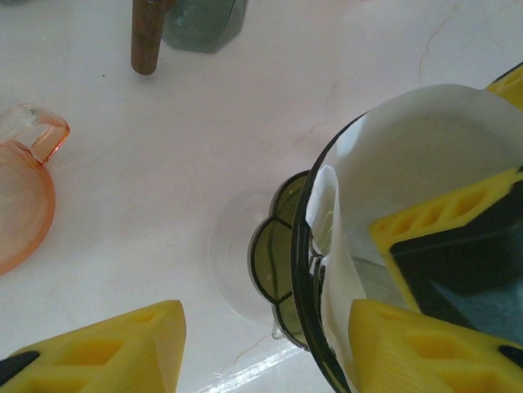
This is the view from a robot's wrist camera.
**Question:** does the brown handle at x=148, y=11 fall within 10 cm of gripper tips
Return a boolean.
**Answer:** False

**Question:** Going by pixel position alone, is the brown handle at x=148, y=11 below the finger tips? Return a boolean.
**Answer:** False

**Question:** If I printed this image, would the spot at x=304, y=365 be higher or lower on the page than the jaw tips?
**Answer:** Lower

